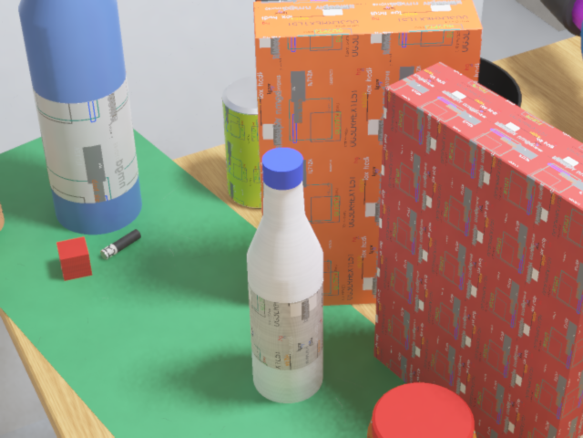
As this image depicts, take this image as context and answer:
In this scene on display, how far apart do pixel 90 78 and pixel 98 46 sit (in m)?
0.031

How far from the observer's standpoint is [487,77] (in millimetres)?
1222

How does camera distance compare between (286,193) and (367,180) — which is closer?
(286,193)

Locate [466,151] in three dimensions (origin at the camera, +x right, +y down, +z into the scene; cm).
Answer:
(12.0, -4.6, 79.5)

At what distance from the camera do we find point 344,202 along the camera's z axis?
0.990 metres

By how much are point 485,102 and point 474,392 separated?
0.775ft

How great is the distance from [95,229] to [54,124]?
0.408ft

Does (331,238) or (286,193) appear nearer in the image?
(286,193)

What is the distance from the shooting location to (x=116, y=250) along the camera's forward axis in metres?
1.121

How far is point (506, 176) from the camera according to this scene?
30.39 inches

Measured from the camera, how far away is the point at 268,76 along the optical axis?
0.907m

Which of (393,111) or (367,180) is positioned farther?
(367,180)

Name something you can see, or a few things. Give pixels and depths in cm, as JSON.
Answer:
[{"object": "battery", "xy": [120, 244], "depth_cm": 112.5}]

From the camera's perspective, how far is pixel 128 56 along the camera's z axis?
153.4cm

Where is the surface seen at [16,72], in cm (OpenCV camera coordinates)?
(-34.9, -18.6, 147.0)

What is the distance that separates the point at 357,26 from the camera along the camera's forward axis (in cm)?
89.5

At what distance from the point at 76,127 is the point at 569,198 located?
50.7 centimetres

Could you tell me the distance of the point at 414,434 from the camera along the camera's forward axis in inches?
31.57
